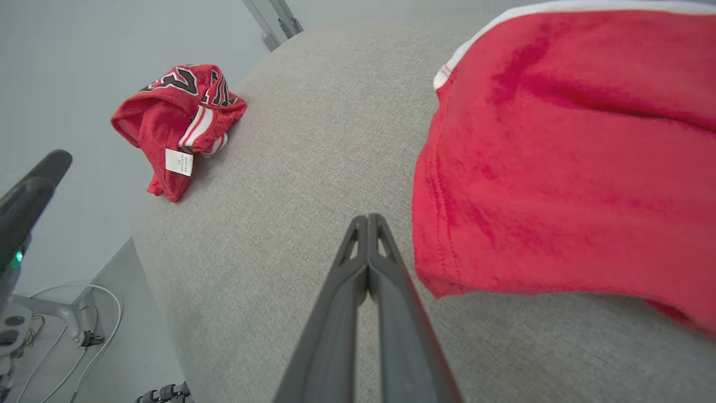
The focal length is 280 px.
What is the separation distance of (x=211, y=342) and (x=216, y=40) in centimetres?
102.5

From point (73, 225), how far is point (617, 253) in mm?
1267

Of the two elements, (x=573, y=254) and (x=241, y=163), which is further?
(x=241, y=163)

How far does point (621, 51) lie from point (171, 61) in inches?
43.15

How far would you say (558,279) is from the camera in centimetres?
9.7

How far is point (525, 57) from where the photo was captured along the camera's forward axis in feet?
0.461

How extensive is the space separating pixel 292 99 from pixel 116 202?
93.0cm

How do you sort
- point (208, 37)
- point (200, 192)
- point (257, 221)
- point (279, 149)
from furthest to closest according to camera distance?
point (208, 37)
point (200, 192)
point (279, 149)
point (257, 221)

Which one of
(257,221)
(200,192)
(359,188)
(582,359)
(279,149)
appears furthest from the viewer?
(200,192)

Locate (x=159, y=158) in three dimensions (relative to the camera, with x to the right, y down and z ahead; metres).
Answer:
(-0.238, -0.052, 0.325)

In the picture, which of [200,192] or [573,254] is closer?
[573,254]

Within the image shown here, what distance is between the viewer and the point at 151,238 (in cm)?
37.3

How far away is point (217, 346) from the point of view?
0.227m

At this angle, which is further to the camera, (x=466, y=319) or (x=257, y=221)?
(x=257, y=221)

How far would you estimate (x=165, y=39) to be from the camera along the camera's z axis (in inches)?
32.70

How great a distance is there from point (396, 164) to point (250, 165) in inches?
7.27

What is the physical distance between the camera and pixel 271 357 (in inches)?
7.66

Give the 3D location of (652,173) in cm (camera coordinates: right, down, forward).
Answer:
(11.2, -1.1, 10.1)

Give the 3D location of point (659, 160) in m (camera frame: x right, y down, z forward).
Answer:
(0.118, -0.016, 0.104)

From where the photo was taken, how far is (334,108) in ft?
0.997

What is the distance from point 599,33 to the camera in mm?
129

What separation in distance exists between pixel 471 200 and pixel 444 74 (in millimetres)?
111

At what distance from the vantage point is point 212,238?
0.959 ft
